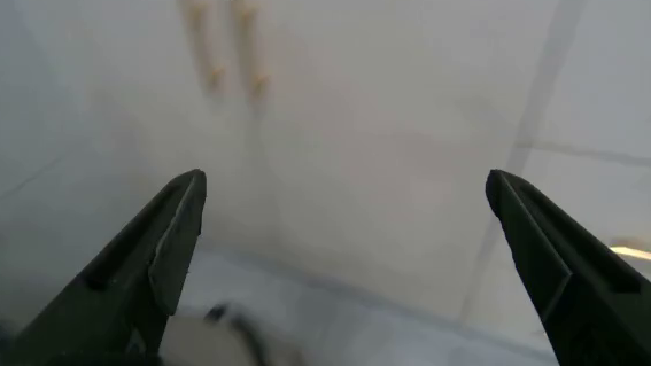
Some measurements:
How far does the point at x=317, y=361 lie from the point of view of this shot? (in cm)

80.5 cm.

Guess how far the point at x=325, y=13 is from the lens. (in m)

0.446 m.

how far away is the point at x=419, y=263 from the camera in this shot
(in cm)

74.1 cm.

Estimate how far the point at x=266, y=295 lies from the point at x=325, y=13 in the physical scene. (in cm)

70.2 cm.

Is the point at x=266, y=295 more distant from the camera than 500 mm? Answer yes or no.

Yes.

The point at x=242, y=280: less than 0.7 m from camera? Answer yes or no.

No.

